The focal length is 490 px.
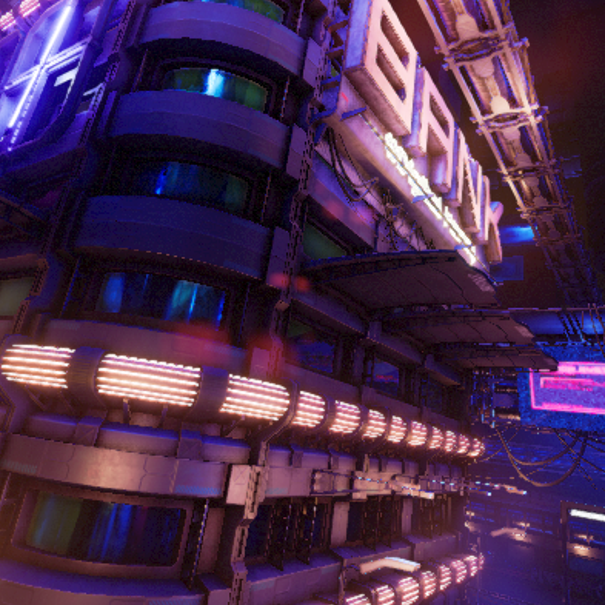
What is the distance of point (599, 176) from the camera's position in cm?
6275

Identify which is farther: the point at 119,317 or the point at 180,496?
the point at 119,317

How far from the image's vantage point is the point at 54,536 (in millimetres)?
10263

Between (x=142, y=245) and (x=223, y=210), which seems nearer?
(x=142, y=245)

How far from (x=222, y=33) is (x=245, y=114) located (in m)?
2.48

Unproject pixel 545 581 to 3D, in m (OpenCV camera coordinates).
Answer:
(19.64, 22.11, 41.68)

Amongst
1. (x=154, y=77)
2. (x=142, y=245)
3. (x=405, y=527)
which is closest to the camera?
(x=142, y=245)

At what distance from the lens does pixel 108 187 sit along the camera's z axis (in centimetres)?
1229

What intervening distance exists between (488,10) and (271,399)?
16249 mm

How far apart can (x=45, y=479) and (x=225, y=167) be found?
25.4 feet

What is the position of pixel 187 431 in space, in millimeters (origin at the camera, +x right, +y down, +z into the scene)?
(-2354, 2586, 10520)

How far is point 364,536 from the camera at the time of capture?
16.6 metres

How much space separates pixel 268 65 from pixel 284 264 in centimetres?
558

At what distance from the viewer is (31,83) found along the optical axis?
15.0 metres

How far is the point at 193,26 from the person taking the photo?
12.5 metres

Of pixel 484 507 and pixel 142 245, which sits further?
pixel 484 507

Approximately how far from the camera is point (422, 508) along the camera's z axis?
20.7 m

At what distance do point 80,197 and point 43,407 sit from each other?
4.75 meters

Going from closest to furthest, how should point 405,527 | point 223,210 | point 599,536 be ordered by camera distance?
point 223,210
point 405,527
point 599,536

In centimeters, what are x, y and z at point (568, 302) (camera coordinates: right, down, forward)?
(2537, -20, 4640)

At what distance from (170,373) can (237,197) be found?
4.96 metres

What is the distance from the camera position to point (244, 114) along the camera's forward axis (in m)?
12.1

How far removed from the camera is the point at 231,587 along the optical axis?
1047cm
